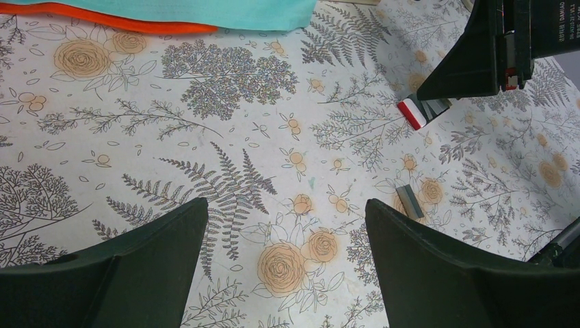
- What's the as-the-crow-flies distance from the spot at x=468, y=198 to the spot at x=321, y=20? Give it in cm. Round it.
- ~27 centimetres
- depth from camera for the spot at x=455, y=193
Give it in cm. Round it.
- ~33 centimetres
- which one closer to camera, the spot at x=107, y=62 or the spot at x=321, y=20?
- the spot at x=107, y=62
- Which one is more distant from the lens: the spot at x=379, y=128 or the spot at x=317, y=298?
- the spot at x=379, y=128
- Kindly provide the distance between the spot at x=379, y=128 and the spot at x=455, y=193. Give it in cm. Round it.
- ~11 centimetres
